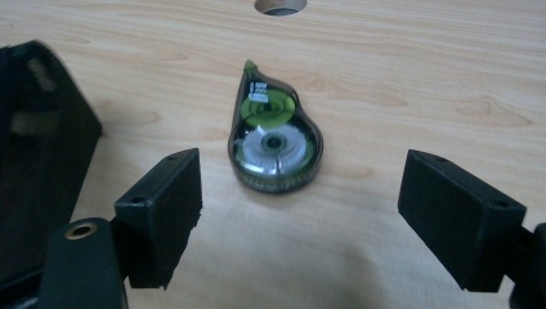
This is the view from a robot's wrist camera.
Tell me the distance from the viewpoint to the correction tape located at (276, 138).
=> 14.4 centimeters
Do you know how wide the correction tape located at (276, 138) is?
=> 5.1 centimeters
